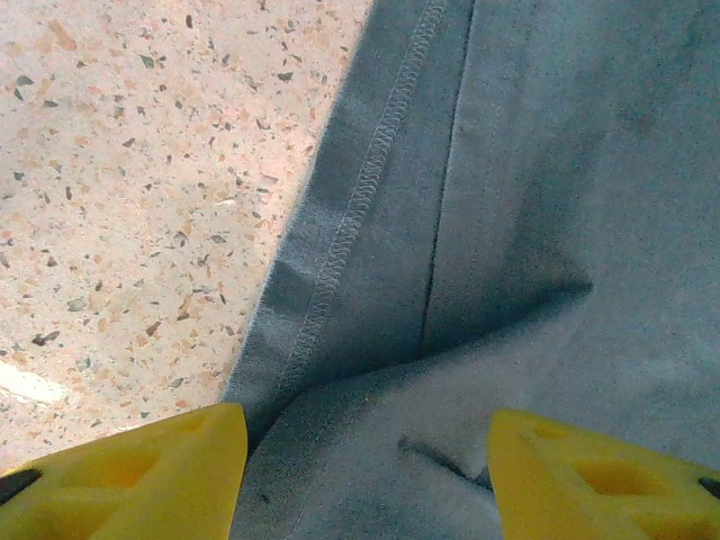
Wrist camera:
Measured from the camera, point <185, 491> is 7 centimeters away.
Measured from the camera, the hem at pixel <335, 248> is 14 centimeters away.
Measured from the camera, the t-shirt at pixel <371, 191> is 14 centimeters away.
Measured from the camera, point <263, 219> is 13 centimeters away.
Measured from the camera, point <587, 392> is 18 centimeters away.
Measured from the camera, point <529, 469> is 7 centimeters away.
